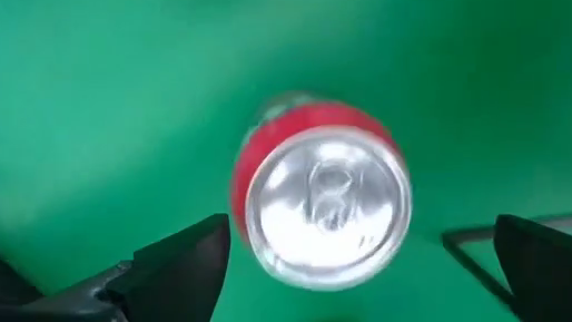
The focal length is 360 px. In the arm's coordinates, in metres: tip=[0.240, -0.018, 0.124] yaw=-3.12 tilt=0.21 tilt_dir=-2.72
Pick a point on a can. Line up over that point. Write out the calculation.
Can: at (322, 189)
Going straight down, the gripper lands at: (356, 232)
Error right in the image ≈ -0.011 m
Error up in the image ≈ 0.015 m
Image right, in the arm's axes = (cos(yaw), sin(yaw)) = (cos(-3.12), sin(-3.12)) = (-1.000, -0.022)
Image up, in the arm's axes = (-sin(yaw), cos(yaw)) = (0.022, -1.000)
Move = error right * image right + error up * image up = -0.011 * (-1.000, -0.022) + 0.015 * (0.022, -1.000) = (0.011, -0.015) m
New position = tip + move = (0.240, -0.018) + (0.011, -0.015) = (0.251, -0.033) m
Length of the move = sqrt(0.011^2 + (-0.015)^2) = 0.019 m
Lined up before moving (within 0.02 m)? 0.019 < 0.02, so yes
